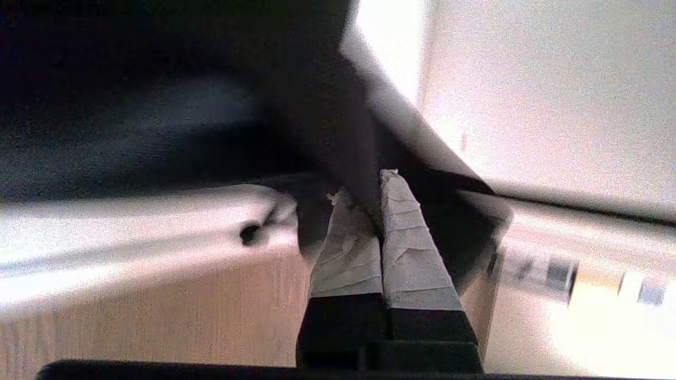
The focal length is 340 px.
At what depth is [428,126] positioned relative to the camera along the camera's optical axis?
0.653m

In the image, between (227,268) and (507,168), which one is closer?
(227,268)

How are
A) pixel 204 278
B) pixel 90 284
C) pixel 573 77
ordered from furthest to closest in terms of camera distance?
pixel 573 77, pixel 204 278, pixel 90 284

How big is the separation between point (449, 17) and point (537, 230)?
0.410m

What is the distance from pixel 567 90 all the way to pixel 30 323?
2.295 feet

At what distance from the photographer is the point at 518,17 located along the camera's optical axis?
1.857 feet

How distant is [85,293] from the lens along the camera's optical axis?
10.91 inches

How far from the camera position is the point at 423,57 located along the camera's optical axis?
64.7 cm

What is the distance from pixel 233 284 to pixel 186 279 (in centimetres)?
6.9

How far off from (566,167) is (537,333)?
5.413 feet

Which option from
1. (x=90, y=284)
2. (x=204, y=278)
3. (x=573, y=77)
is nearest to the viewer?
(x=90, y=284)

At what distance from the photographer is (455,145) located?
2.051 feet

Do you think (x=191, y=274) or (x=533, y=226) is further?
(x=533, y=226)

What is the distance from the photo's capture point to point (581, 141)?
20.50 inches

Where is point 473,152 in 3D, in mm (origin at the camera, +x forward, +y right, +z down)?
(609, 239, -76)

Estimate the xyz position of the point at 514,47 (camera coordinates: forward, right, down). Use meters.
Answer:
(0.571, 0.294, -0.248)

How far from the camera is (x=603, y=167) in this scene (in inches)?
19.90

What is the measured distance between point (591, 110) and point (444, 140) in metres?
0.223

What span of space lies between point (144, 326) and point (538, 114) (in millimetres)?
614

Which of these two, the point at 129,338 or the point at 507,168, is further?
the point at 507,168

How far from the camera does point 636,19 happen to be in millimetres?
485

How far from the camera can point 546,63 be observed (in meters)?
0.546

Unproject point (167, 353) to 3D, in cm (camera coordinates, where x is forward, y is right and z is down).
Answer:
(34.5, -17.3, 16.1)
